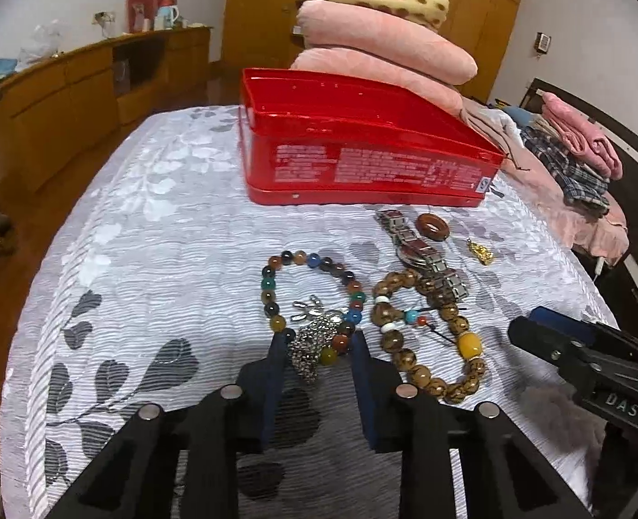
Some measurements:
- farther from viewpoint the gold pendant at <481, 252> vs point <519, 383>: The gold pendant at <481, 252>
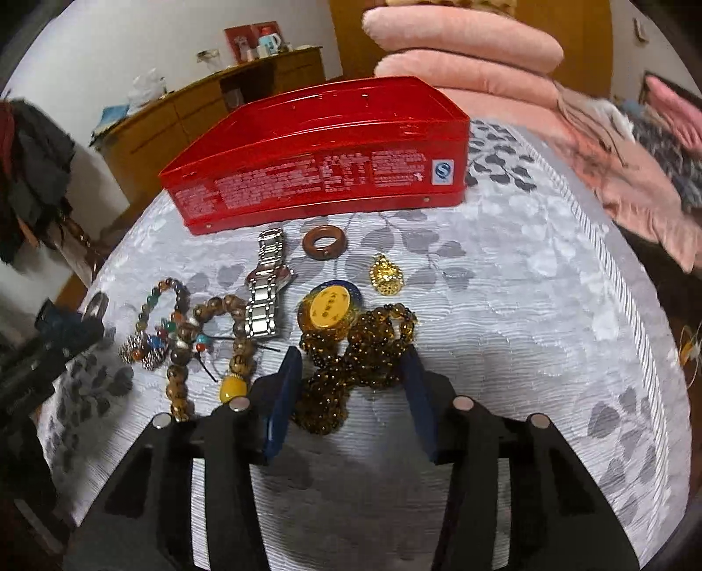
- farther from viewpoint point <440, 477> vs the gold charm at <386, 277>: The gold charm at <386, 277>
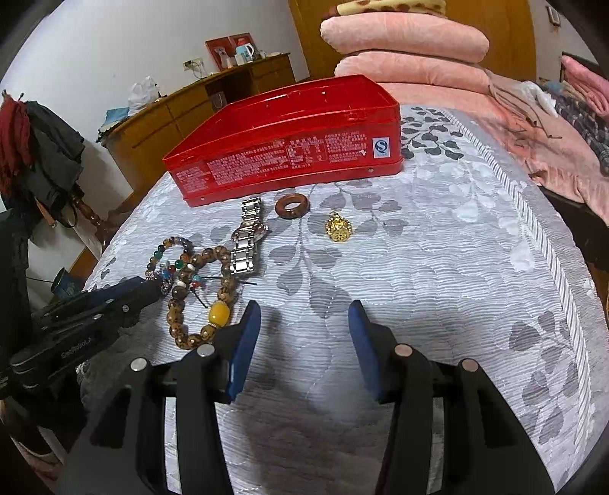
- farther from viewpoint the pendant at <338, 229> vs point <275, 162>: Point <275, 162>
